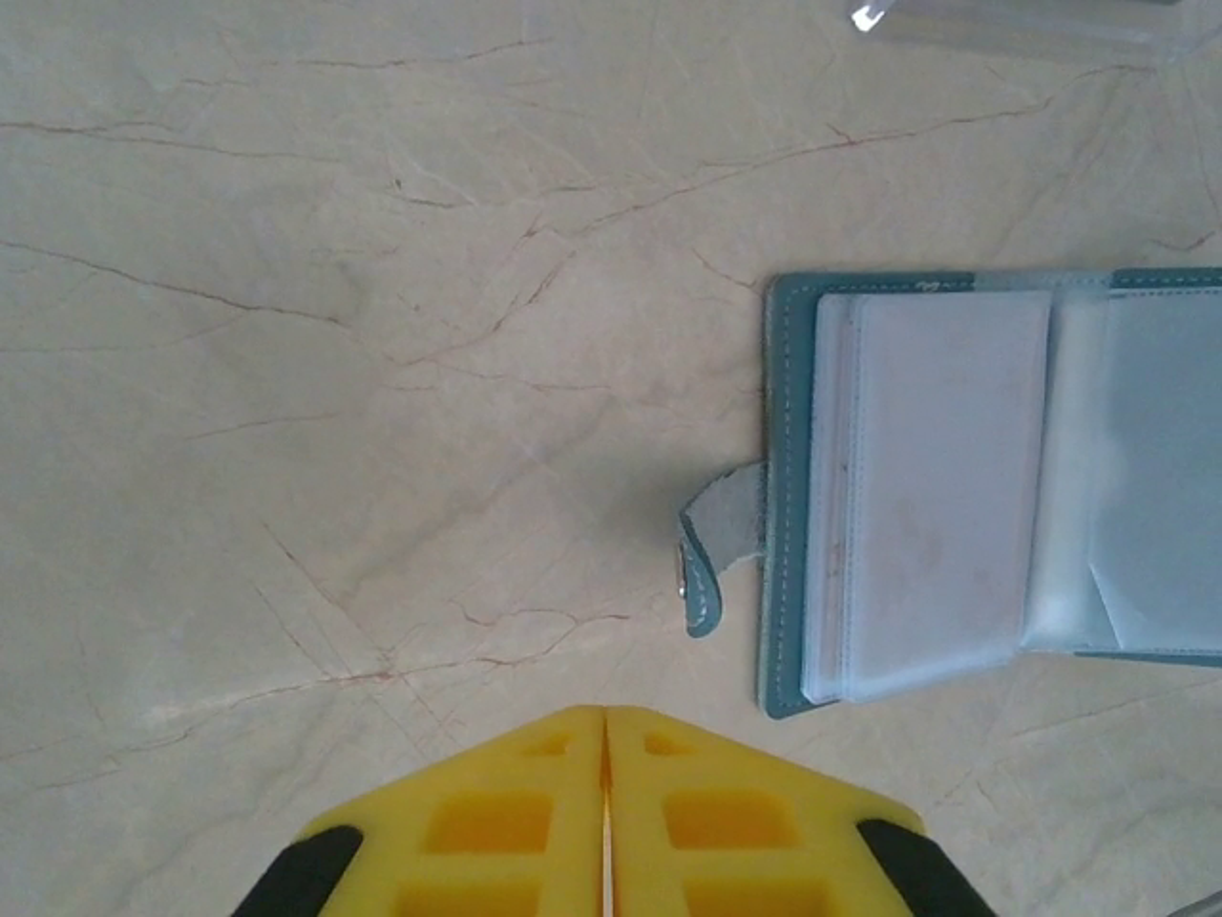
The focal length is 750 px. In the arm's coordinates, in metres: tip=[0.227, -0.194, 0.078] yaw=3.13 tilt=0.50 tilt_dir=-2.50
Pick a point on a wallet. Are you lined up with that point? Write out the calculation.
Wallet: at (986, 486)
Going straight down, the gripper lands at: (477, 593)
Offset right in the picture ≈ 0.123 m
Offset up in the picture ≈ 0.013 m
Picture right, in the arm's axes = (cos(yaw), sin(yaw)) = (cos(3.13), sin(3.13)) = (-1.000, 0.012)
Picture up, in the arm's axes = (-sin(yaw), cos(yaw)) = (-0.012, -1.000)
Move = offset right · picture right + offset up · picture up = 0.123 · (-1.000, 0.012) + 0.013 · (-0.012, -1.000) = (-0.123, -0.012) m
Goal = tip + move = (0.227, -0.194) + (-0.123, -0.012) = (0.104, -0.206) m
Distance to move = √((-0.123)² + (-0.012)²) = 0.124 m
Lined up (within 0.02 m)? 0.124 ≥ 0.02, so no
